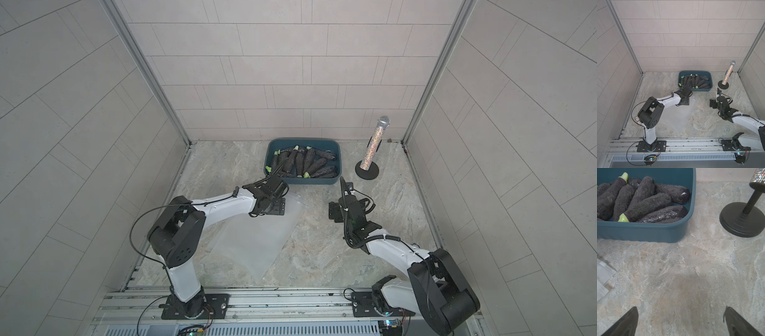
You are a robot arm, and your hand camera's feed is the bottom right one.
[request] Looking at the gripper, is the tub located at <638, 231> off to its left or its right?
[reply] Left.
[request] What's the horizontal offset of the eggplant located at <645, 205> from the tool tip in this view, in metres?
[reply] Left 0.090 m.
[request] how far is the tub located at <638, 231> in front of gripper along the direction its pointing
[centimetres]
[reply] 12.2 cm.
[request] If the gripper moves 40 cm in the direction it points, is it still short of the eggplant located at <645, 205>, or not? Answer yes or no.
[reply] No.
